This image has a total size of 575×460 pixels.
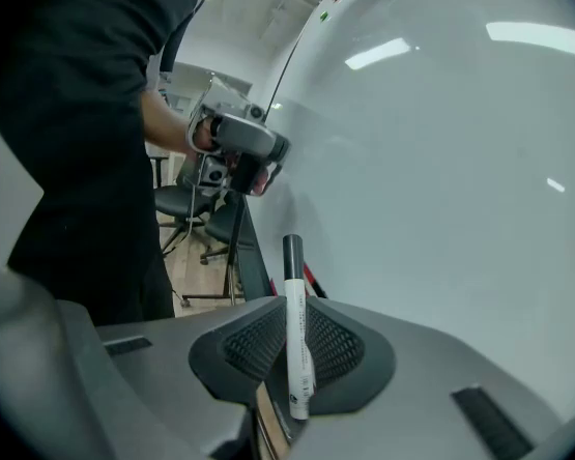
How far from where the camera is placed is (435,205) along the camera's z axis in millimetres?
75

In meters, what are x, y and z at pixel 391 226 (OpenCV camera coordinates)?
(0.078, -0.002, 0.105)

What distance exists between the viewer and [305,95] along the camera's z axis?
0.25 metres

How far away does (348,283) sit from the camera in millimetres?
138

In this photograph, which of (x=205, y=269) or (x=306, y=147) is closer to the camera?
(x=306, y=147)

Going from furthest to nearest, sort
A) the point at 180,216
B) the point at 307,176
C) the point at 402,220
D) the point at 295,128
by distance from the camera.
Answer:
the point at 180,216 > the point at 295,128 > the point at 307,176 > the point at 402,220

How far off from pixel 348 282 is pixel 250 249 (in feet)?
0.91

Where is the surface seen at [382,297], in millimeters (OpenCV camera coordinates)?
(73, 54, 105)

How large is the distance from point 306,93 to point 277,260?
1.083ft

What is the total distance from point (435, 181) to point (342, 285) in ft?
0.39

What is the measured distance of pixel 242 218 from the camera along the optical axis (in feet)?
2.39

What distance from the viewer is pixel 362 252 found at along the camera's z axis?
12.8 cm

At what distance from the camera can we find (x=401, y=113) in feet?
0.30

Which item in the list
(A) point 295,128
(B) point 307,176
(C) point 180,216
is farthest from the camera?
(C) point 180,216

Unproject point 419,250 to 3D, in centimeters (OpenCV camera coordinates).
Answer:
(8.7, 1.5, 8.4)

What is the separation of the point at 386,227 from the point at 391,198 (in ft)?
0.08

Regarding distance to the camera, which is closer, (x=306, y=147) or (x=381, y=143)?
(x=381, y=143)

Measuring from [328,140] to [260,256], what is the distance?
275 mm

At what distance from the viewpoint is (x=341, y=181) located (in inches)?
6.16

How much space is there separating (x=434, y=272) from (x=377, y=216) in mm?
61

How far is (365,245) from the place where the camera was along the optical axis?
0.13 meters

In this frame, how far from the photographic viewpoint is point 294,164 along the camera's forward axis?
259mm

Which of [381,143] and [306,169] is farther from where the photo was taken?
[306,169]
